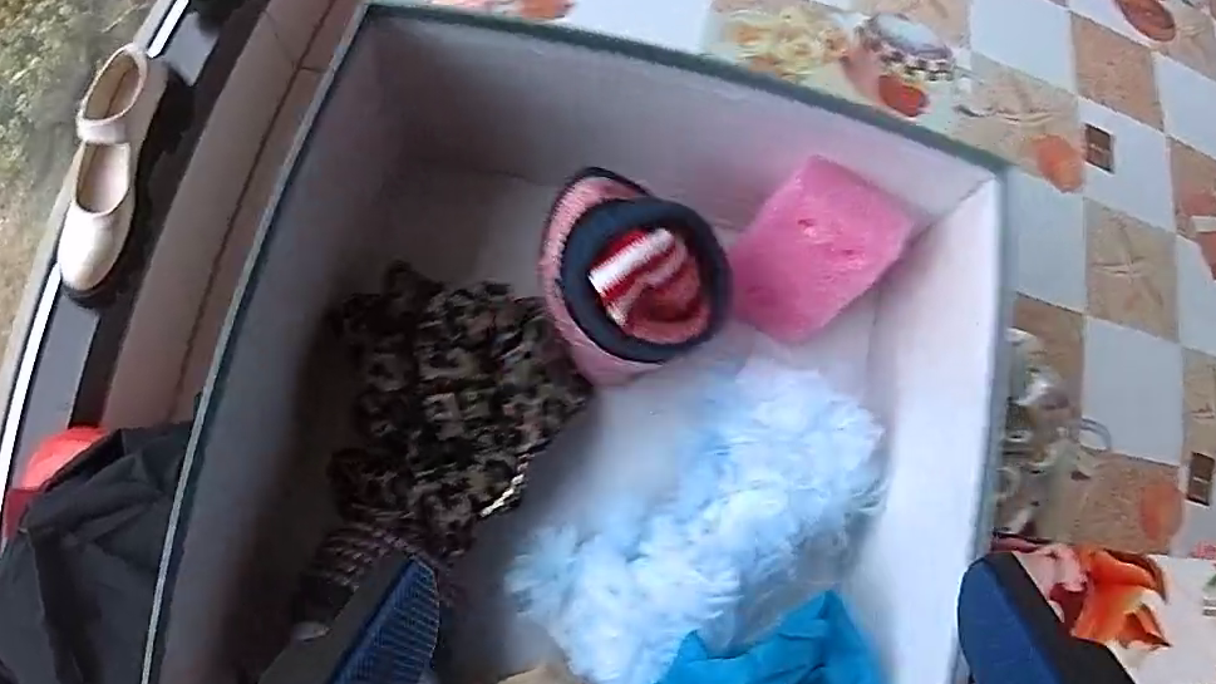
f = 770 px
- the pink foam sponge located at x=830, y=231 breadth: 4.4 cm
